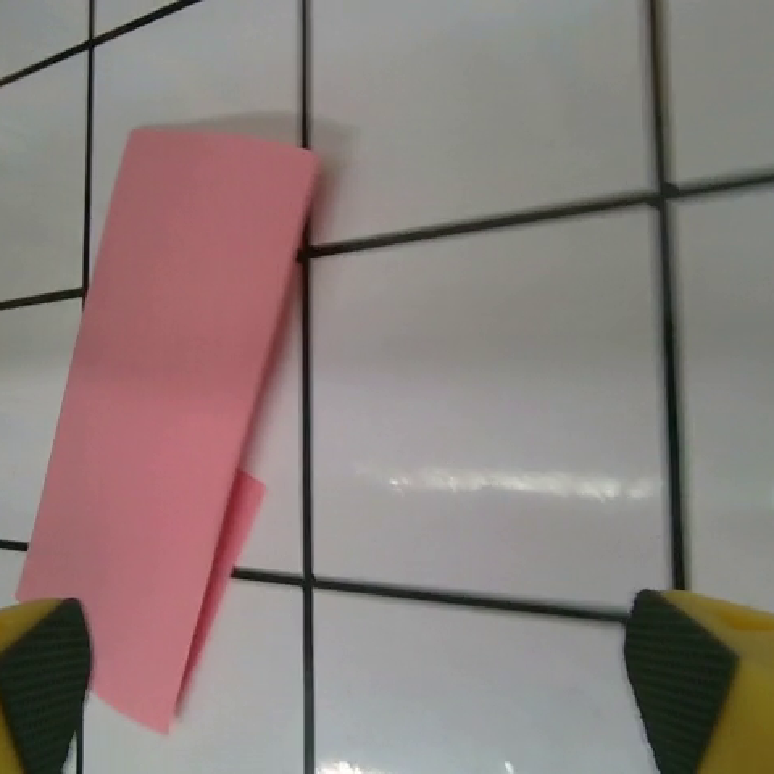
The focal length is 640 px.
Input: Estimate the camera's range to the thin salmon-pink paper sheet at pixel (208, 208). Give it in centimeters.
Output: Roughly 21.6 cm from the viewpoint.
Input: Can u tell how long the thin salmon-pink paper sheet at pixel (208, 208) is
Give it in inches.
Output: close to 8.0 in
